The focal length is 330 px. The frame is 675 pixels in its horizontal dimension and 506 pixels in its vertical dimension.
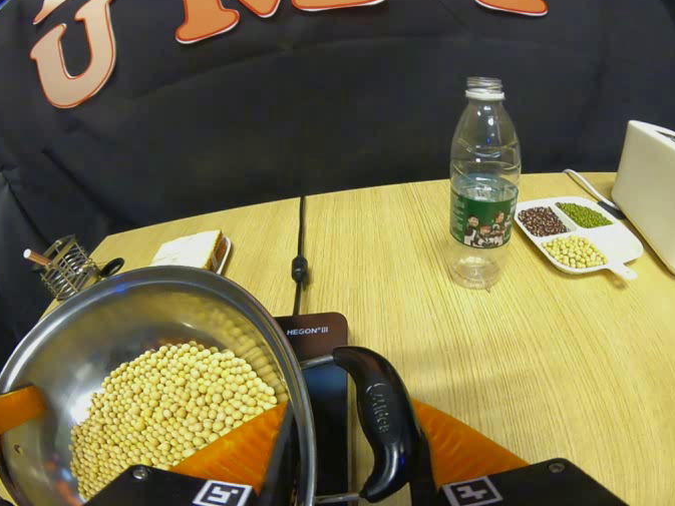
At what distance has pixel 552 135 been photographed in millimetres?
503

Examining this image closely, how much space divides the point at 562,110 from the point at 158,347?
75.8 centimetres

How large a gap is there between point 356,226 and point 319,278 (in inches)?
4.43

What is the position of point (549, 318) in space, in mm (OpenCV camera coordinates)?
(203, 69, 254)

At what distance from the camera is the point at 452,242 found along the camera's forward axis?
307 mm

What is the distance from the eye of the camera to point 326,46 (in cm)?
42.1

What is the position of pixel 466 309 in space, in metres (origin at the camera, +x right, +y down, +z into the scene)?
(0.125, 0.061, 0.289)

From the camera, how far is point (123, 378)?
0.622 ft

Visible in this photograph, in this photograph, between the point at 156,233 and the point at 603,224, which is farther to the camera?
the point at 156,233

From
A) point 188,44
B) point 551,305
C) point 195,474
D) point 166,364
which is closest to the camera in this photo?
point 195,474

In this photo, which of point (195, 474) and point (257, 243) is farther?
point (257, 243)

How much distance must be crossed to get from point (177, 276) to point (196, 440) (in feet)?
0.380

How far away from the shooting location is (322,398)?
0.188 m

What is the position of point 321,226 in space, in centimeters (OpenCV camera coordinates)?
(-2.3, -4.2, 45.5)

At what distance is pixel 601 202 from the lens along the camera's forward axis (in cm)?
37.7

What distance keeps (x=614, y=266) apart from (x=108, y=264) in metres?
0.776

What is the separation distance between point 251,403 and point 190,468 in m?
0.096

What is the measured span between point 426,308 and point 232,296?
0.203 m

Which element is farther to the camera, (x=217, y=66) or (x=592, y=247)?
(x=217, y=66)

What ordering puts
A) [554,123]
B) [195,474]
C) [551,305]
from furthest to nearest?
1. [554,123]
2. [551,305]
3. [195,474]

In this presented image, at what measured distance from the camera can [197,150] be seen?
54.5 centimetres

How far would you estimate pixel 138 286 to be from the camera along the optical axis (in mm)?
186

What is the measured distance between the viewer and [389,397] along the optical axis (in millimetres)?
114
